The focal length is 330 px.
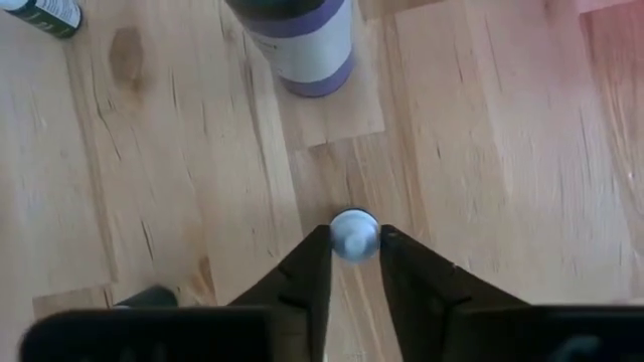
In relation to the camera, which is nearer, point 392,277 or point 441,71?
point 392,277

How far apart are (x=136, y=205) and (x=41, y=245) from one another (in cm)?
5.2

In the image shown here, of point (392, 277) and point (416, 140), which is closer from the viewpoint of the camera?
point (392, 277)

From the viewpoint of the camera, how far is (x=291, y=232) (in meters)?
0.144

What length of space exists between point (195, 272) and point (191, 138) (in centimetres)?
6.1

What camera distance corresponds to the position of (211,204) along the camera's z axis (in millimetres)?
148

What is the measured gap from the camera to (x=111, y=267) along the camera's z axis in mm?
151

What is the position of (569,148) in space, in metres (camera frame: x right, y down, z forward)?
(0.102, -0.014, 0.136)

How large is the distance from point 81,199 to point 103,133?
0.109ft

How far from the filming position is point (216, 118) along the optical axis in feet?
0.490

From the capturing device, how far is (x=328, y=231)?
101 millimetres

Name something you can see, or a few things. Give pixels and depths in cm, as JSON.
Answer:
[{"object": "small white-capped food coloring bottle", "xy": [353, 233], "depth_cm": 10.2}]

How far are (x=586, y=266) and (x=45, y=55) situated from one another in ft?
0.871

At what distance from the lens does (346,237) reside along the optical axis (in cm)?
10.2

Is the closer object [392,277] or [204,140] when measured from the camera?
[392,277]

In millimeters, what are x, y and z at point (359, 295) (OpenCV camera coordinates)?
(14, 49, 141)

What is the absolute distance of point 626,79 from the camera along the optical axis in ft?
0.443

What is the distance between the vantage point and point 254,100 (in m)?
0.148
